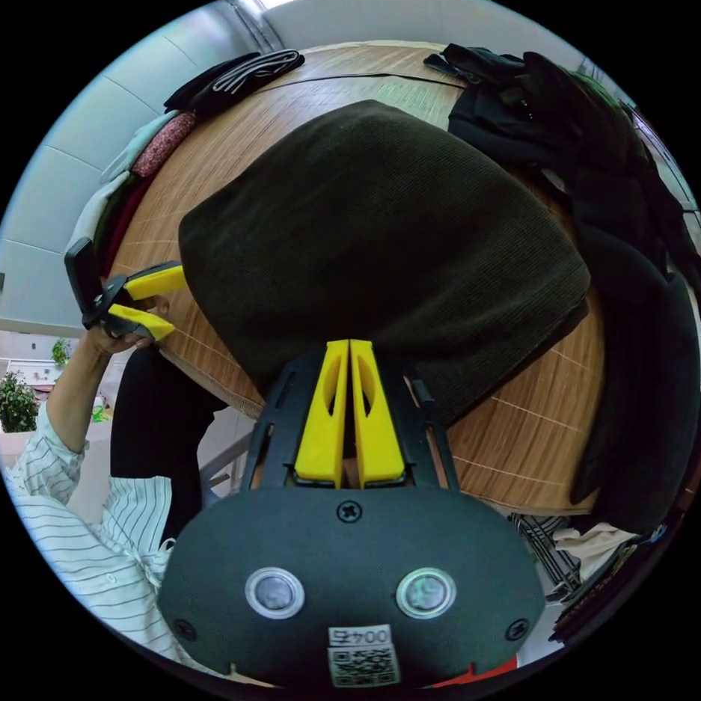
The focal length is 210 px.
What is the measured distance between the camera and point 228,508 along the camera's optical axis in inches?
1.68

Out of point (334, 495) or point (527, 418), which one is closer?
point (334, 495)

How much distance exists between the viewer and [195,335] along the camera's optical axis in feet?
0.896

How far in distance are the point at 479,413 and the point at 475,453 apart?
0.152 ft

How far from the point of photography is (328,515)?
0.143 ft

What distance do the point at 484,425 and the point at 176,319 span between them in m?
0.478

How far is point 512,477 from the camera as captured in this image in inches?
6.76

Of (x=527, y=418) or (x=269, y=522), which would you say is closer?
(x=269, y=522)

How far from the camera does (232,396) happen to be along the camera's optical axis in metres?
0.248

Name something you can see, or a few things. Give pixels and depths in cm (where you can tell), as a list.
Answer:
- black pants (383, 244)
- wooden table (518, 446): 17.5 cm

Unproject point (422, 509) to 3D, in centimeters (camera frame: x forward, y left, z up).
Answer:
(4.3, -1.9, -4.2)

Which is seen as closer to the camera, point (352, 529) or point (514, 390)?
point (352, 529)

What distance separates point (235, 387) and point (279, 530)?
246 mm

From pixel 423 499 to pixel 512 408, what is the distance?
8.22 inches

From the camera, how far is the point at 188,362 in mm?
275

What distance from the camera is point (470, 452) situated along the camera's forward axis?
18.8cm

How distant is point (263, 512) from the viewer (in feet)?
0.142

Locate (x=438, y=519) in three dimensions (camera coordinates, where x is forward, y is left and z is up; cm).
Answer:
(4.1, -2.3, -4.4)
